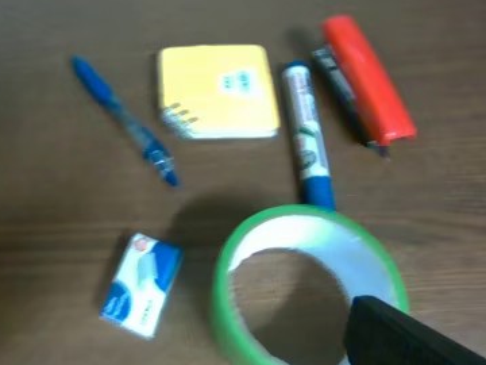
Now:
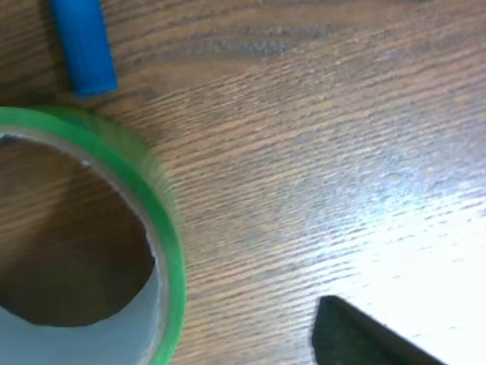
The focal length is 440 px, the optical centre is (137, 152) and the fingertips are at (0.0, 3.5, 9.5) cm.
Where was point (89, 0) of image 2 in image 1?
[328, 193]
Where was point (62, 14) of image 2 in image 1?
[313, 196]
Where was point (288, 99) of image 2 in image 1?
[430, 268]
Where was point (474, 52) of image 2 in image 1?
out of view
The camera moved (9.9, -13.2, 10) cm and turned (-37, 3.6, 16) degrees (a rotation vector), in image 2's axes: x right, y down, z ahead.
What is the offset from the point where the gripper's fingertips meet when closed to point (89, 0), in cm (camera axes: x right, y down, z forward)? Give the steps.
Match in image 1: (328, 193)
Lens distortion: small
With the camera's turn undone = (328, 193) rotated by (37, -3.6, -16) degrees = (291, -179)
Disparity in x = 291 − 89 = 202 px
Pixels from centre = 291 − 137 = 154 px
Depth = (focal length × move right − pixels from centre × move ahead) / disparity = (440 × 9.9 − 154 × 10) / 202 = (4356 − 1540) / 202 = 2816 / 202 = 13.9 cm
Right of the camera = (x − centre x) × depth / focal length = (89 − 137) × 13.9 / 440 = -1.5 cm
Down from the camera = (y − centre y) × depth / focal length = (0 − 152) × 13.9 / 440 = -4.8 cm
From the fingertips = (right, down, depth) − fingertips = (-1.5, -4.8, 13.9) − (0.0, 3.5, 9.5) = (-1.5, -8.3, 4.4) cm
If I closed now, would that point be between the fingertips? no
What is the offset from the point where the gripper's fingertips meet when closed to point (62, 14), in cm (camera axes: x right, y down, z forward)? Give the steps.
Match in image 1: (313, 196)
Lens distortion: small
With the camera's turn undone = (313, 196) rotated by (37, -3.6, -16) degrees = (274, -170)
Disparity in x = 274 − 62 = 212 px
Pixels from centre = 274 − 137 = 137 px
Depth = (focal length × move right − pixels from centre × move ahead) / disparity = (440 × 9.9 − 137 × 10) / 212 = (4356 − 1370) / 212 = 2986 / 212 = 14.1 cm
Right of the camera = (x − centre x) × depth / focal length = (62 − 137) × 14.1 / 440 = -2.4 cm
Down from the camera = (y − centre y) × depth / focal length = (14 − 152) × 14.1 / 440 = -4.4 cm
From the fingertips = (right, down, depth) − fingertips = (-2.4, -4.4, 14.1) − (0.0, 3.5, 9.5) = (-2.4, -7.9, 4.6) cm
If I closed now, would that point be between the fingertips? no
